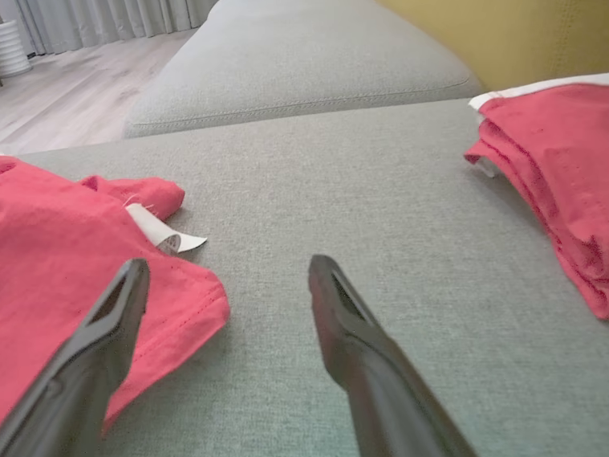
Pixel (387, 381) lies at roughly 0.072 metres from the camera.
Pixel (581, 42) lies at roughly 0.517 metres from the camera.
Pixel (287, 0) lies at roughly 1.138 metres from the camera.
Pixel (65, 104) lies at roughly 1.868 metres from the camera.
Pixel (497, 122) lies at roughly 0.257 metres from the camera.
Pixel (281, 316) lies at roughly 0.188 metres from the camera.
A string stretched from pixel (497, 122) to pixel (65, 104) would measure 2.179 metres.
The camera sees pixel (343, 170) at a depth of 0.293 metres.
